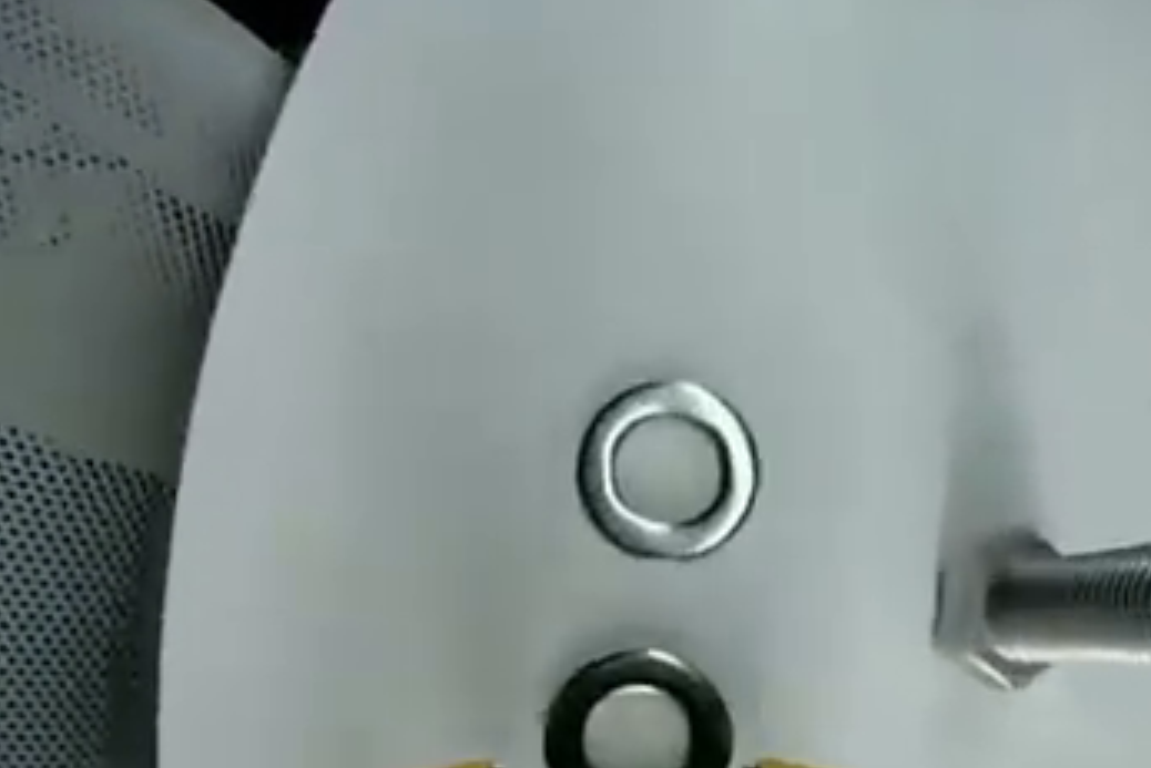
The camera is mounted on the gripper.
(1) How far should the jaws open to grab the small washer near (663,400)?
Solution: about 1.4 in
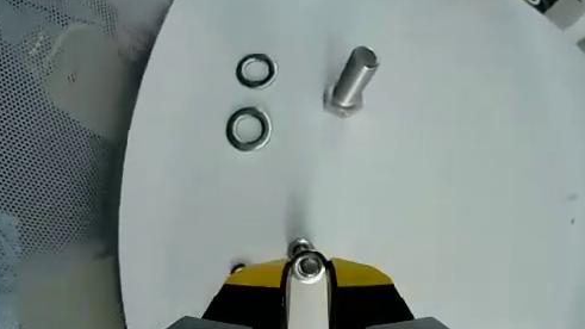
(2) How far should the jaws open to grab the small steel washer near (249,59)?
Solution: about 1.4 in
